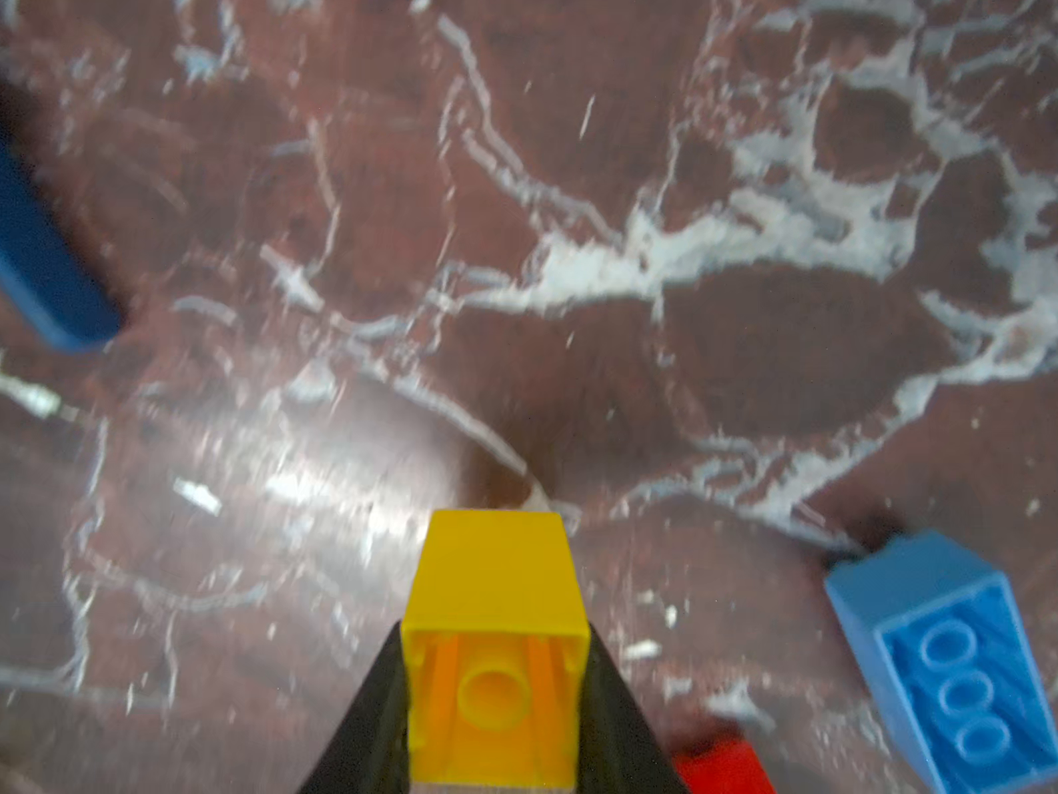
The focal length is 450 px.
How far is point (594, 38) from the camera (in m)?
0.10
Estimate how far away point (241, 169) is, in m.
0.11
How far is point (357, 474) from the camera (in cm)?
13.1
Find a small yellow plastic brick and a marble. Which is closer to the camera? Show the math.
Small yellow plastic brick: pixel (494, 620), depth ≈ 8.0 cm
Marble: pixel (690, 269), depth ≈ 11.6 cm
Compare the depths: 8.0 < 11.6
Closer: small yellow plastic brick
